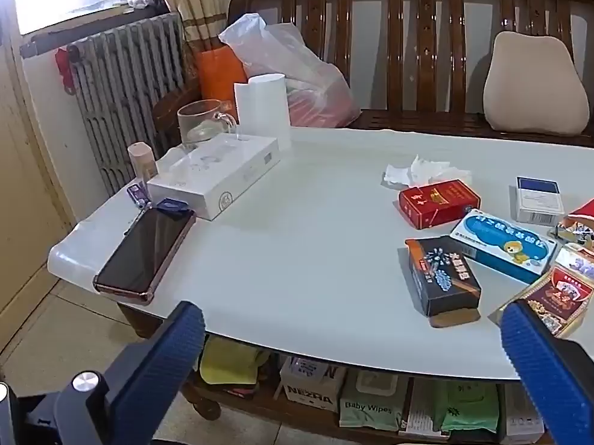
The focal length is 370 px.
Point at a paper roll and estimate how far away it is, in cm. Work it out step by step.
Position in the image: (263, 107)
Edges: (238, 115), (288, 111)
Size in the image = √((288 − 238)² + (115 − 111)²) = 50 px
True size ≈ 8.4 cm
Depth = focal length × true size / size in the image = 370 × 8.4 / 50 = 62.2 cm
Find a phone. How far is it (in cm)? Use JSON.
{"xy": [145, 251], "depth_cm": 38.3}
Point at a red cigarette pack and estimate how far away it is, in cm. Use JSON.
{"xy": [439, 203], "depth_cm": 43.5}
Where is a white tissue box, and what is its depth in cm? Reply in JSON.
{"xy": [214, 176], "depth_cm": 47.9}
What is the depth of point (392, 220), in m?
0.44
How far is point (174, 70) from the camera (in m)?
1.24
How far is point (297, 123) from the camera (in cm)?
110.6
